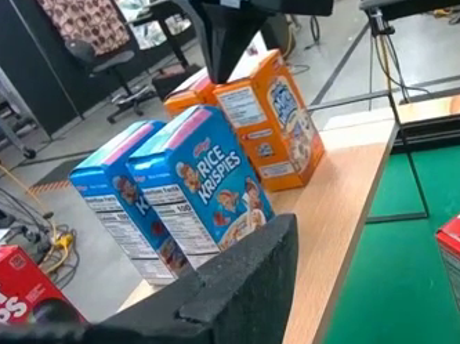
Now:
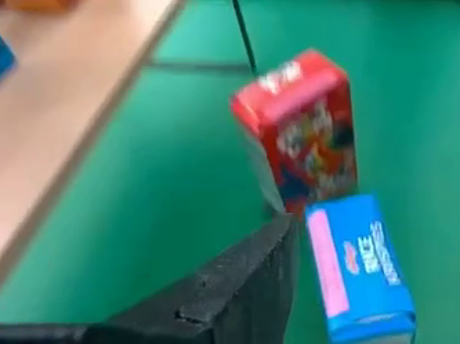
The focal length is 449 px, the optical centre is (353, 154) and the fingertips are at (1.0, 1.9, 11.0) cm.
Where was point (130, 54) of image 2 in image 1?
[359, 208]
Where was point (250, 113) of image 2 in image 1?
[457, 241]
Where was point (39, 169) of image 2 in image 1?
[317, 298]
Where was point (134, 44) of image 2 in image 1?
[360, 200]
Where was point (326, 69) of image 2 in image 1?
out of view
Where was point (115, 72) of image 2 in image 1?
[352, 222]
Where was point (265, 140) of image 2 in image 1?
out of view
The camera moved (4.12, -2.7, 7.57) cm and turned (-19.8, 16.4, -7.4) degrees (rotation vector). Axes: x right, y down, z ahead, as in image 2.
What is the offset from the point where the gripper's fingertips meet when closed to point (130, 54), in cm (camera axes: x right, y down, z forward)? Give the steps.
Same point in image 1: (359, 208)
Lens distortion: small
With the camera's turn undone = (359, 208) rotated by (19.8, -16.4, 7.4) degrees = (228, 41)
Shift in x = 228 - 130 = 98 px
Pixels from centre = 228 - 353 = -125 px
Depth = (focal length * move right - pixels from centre * move ahead) / shift = (449 * 4.12 - (-125) * 7.57) / 98 = (1849.88 - (-946.25)) / 98 = 2796.13 / 98 = 28.5 cm
Right of the camera = (x - centre x) * depth / focal length = (130 - 353) * 28.5 / 449 = -14.2 cm
Down from the camera = (y - centre y) * depth / focal length = (54 - 154) * 28.5 / 449 = -6.3 cm
From the fingertips = (right, down, depth) - fingertips = (-14.2, -6.3, 28.5) - (1.0, 1.9, 11.0) = (-15.2, -8.2, 17.5) cm
Between the fingers? no
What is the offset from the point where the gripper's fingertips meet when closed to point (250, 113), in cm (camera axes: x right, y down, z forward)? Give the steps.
Same point in image 1: (457, 241)
Lens distortion: small
With the camera's turn undone = (457, 241) rotated by (19.8, -16.4, 7.4) degrees = (324, 87)
Shift in x = 324 - 250 = 74 px
Pixels from centre = 324 - 353 = -29 px
Depth = (focal length * move right - pixels from centre * move ahead) / shift = (449 * 4.12 - (-29) * 7.57) / 74 = (1849.88 - (-219.53)) / 74 = 2069.41 / 74 = 28.0 cm
Right of the camera = (x - centre x) * depth / focal length = (250 - 353) * 28.0 / 449 = -6.4 cm
Down from the camera = (y - centre y) * depth / focal length = (113 - 154) * 28.0 / 449 = -2.6 cm
From the fingertips = (right, down, depth) - fingertips = (-6.4, -2.6, 28.0) - (1.0, 1.9, 11.0) = (-7.4, -4.5, 17.0) cm
Between the fingers? no
